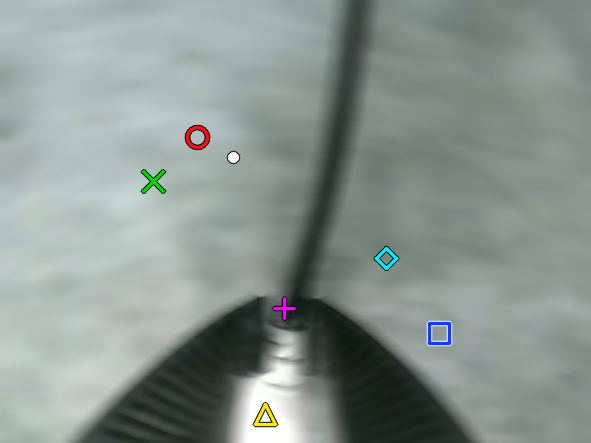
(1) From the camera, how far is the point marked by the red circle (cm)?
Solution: 12.3
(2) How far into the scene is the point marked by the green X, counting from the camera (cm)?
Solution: 12.8
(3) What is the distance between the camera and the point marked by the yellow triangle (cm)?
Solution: 13.6
